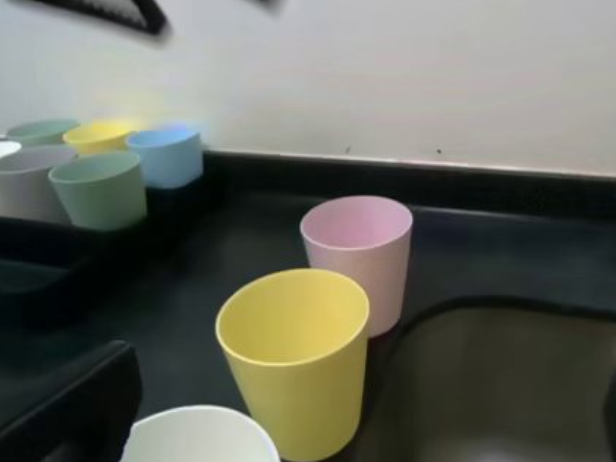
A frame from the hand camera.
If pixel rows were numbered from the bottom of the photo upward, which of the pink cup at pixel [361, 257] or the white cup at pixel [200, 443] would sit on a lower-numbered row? the white cup
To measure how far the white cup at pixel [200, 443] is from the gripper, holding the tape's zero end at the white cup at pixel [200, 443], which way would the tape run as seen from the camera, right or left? right
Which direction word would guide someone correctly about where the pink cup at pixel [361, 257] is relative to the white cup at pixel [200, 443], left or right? right
